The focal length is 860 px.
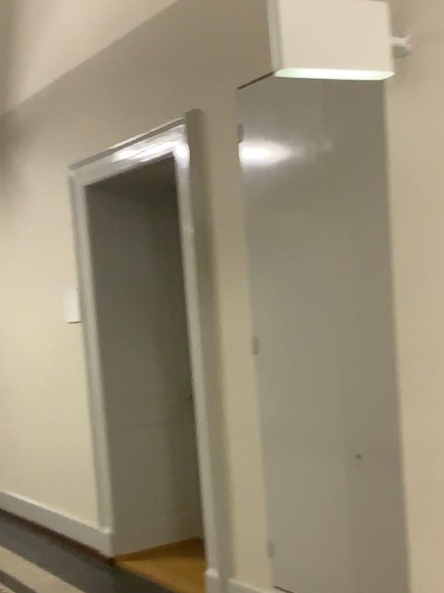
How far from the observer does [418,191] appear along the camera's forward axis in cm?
253

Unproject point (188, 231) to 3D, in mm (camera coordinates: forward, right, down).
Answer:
(4377, -168, -323)

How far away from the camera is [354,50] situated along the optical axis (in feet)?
7.74

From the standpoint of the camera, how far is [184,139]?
14.4 feet

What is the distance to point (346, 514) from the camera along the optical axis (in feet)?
11.6

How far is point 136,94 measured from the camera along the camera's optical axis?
4813 mm

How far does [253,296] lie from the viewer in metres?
4.03

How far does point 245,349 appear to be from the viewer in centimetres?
410

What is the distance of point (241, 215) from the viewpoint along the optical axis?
13.3 ft

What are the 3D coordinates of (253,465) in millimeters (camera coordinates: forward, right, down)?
(4077, 151, 809)

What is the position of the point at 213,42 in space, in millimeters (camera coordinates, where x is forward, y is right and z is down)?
(4165, -44, -1191)

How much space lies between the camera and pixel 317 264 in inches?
141
